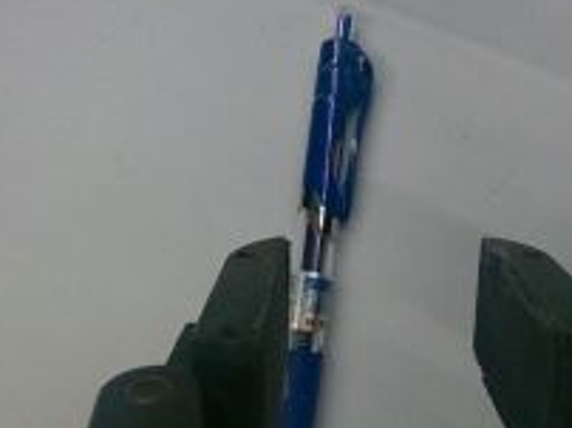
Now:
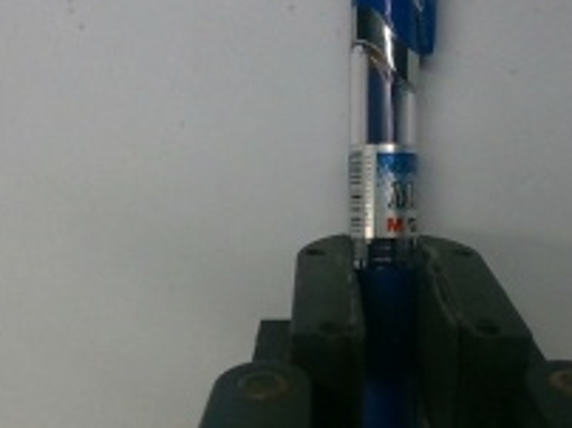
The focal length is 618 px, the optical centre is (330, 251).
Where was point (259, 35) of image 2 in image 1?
[242, 196]
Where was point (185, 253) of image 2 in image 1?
[173, 332]
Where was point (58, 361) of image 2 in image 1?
[66, 403]
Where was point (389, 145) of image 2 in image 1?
[314, 273]
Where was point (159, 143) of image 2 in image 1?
[167, 256]
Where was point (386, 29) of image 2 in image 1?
[320, 204]
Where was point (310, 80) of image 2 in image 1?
[271, 228]
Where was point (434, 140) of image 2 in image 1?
[345, 274]
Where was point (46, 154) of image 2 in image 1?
[86, 255]
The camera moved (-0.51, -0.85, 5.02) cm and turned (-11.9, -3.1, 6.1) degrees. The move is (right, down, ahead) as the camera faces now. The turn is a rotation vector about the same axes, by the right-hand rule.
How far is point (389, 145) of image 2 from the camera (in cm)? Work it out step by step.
In image 1: (314, 273)
Lens distortion: small
With the camera's turn undone = (314, 273) rotated by (11.9, 3.1, -6.1) degrees = (343, 144)
Disparity in x = 343 − 389 = -46 px
Pixels from centre = 343 − 330 = 13 px
Depth = (focal length × move right − pixels from centre × move ahead) ÷ disparity = (618 × (-0.51) − 13 × 5.02) ÷ (-46) = (-315.18 − 65.26) ÷ (-46) = -380.44 ÷ (-46) = 8.3 cm
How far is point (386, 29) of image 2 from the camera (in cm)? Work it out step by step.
In image 1: (320, 204)
Lens distortion: small
With the camera's turn undone = (320, 204) rotated by (11.9, 3.1, -6.1) degrees = (342, 71)
Disparity in x = 342 − 386 = -44 px
Pixels from centre = 342 − 330 = 12 px
Depth = (focal length × move right − pixels from centre × move ahead) ÷ disparity = (618 × (-0.51) − 12 × 5.02) ÷ (-44) = (-315.18 − 60.24) ÷ (-44) = -375.42 ÷ (-44) = 8.5 cm
